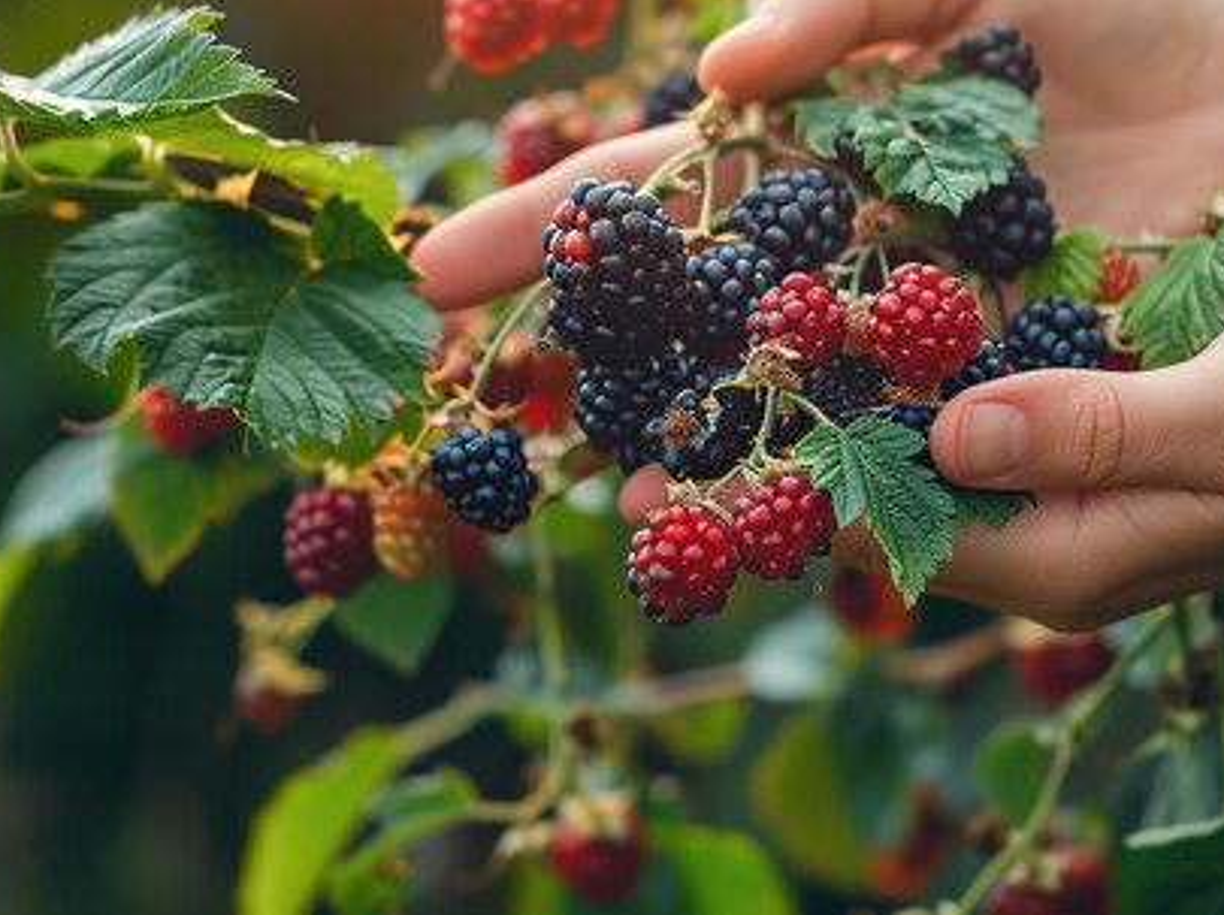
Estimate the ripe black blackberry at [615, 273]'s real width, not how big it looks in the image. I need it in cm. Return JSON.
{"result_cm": 2.2}
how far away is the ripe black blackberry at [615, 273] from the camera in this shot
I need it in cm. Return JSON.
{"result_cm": 54.0}
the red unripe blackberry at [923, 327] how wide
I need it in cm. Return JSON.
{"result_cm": 1.9}
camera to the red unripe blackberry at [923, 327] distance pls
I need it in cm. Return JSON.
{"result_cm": 53.6}
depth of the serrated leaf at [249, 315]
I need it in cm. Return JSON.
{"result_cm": 58.8}
